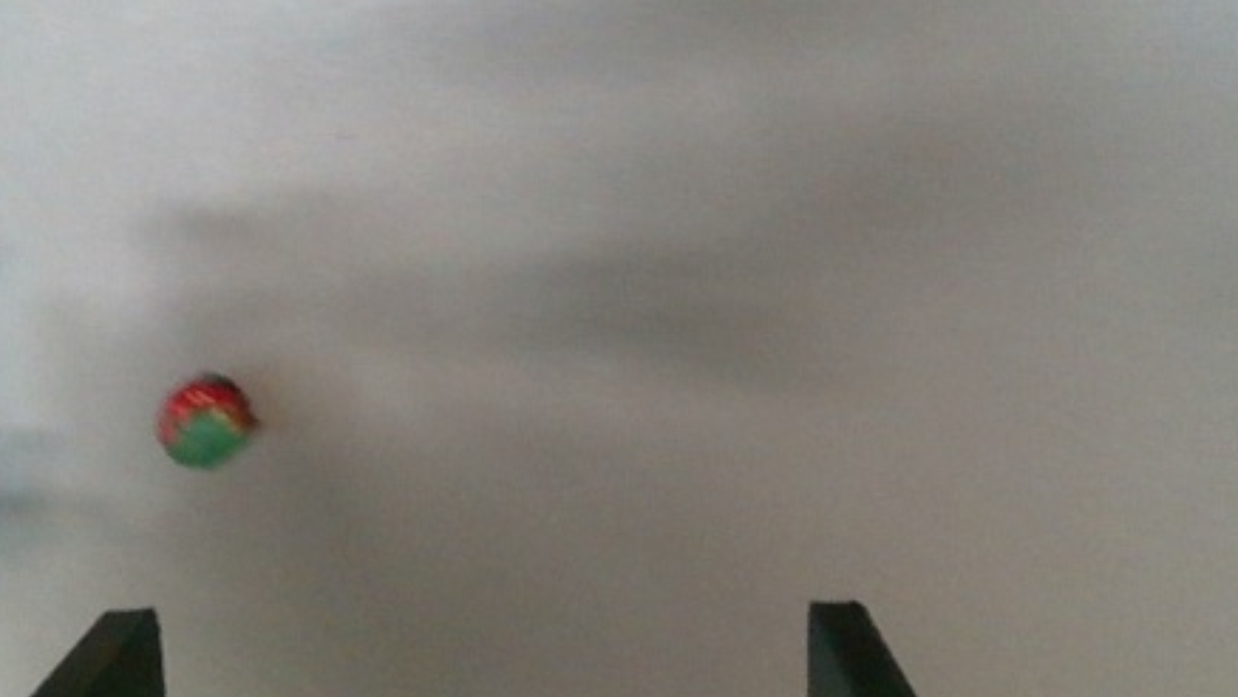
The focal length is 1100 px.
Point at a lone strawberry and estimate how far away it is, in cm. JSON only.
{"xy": [208, 420], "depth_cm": 41.3}
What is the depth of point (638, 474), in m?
0.352
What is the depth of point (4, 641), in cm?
53.9
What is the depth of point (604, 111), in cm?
32.1
